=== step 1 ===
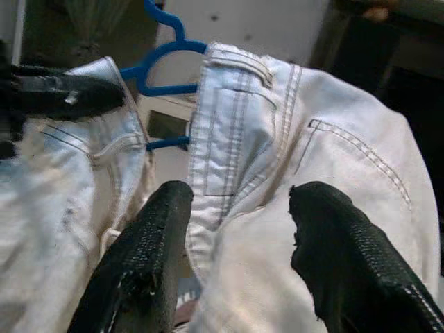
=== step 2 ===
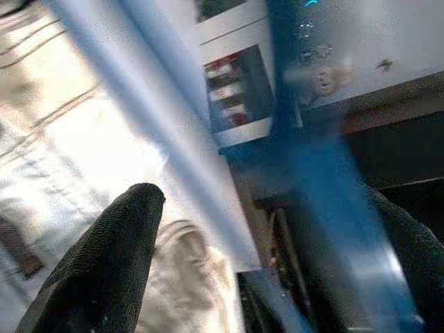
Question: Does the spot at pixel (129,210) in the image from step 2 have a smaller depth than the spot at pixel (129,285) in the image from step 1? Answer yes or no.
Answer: No

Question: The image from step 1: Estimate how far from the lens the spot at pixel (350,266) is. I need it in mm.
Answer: About 65 mm

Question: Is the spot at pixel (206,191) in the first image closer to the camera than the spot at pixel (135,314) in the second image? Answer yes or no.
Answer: No

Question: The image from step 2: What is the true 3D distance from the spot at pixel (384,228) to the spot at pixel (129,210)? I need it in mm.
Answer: About 69 mm

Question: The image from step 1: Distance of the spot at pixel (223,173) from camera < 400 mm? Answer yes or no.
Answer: Yes

